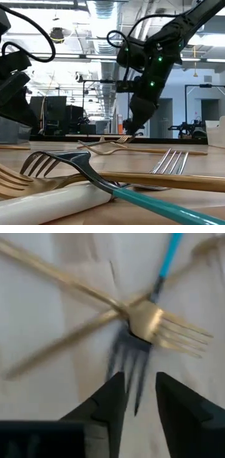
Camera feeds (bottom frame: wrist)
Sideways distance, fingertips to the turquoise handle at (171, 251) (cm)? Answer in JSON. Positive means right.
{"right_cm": 2.9}

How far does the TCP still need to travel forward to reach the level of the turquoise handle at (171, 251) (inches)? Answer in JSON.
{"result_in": 3.3}

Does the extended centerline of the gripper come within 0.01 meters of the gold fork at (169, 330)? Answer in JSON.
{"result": false}

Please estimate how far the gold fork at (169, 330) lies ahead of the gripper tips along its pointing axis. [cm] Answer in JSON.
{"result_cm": 5.7}

